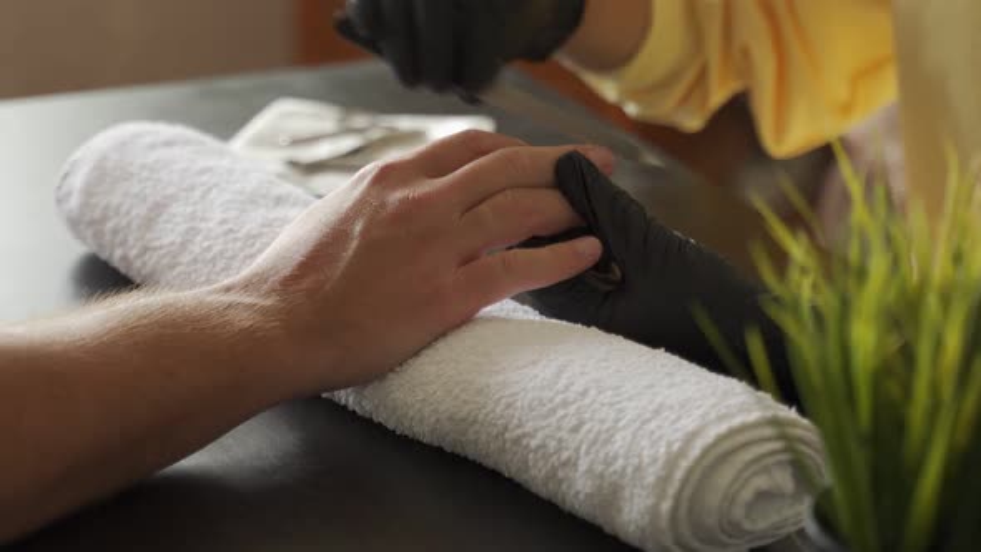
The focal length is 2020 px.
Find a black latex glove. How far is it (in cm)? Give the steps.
Position in the image: (655, 280)
Endpoints: (556, 180), (795, 396)
Span in pixels = sqrt((795 - 556)**2 + (396 - 180)**2) = 322 px
Physical span ~ 16.0 cm
Depth = focal length * physical span / span in pixels = 2020 * 16.0 / 322 = 100.4 cm
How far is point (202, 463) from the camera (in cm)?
95.5
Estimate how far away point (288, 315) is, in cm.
99.1
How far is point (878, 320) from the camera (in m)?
0.729
